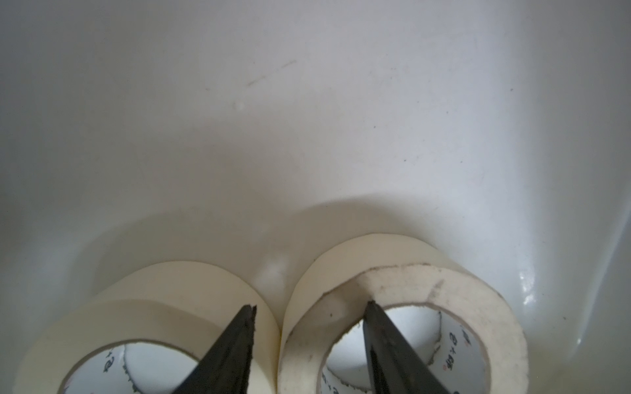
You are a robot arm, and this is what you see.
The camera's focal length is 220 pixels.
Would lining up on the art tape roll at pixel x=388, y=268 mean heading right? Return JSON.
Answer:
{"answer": true}
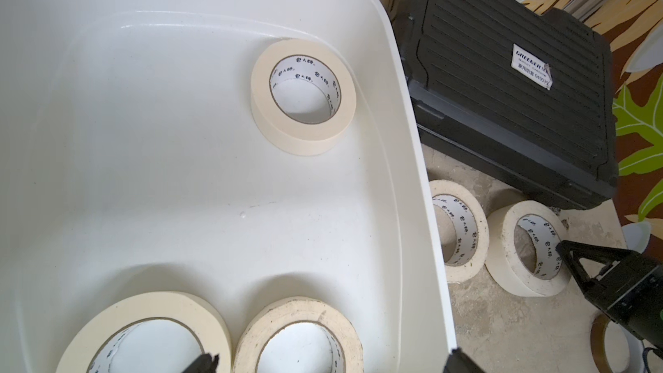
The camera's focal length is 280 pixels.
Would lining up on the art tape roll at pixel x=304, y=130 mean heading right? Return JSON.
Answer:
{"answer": false}
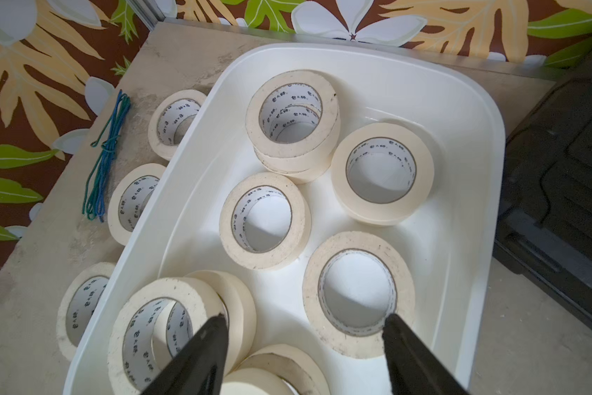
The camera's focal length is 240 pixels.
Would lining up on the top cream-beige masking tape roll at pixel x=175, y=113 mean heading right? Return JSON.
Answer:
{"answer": false}
